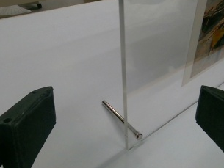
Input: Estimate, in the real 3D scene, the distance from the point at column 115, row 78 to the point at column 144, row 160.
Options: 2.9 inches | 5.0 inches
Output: 5.0 inches
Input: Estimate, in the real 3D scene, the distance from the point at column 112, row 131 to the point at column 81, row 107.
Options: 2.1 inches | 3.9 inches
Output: 2.1 inches
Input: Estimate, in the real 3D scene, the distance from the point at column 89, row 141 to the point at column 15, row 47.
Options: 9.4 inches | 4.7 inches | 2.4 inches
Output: 9.4 inches
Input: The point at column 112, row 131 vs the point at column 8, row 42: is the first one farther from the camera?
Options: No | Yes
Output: No
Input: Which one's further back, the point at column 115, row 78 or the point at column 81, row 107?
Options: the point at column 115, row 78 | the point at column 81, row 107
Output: the point at column 115, row 78
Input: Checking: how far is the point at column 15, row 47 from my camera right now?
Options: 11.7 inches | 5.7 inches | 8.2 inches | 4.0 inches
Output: 11.7 inches
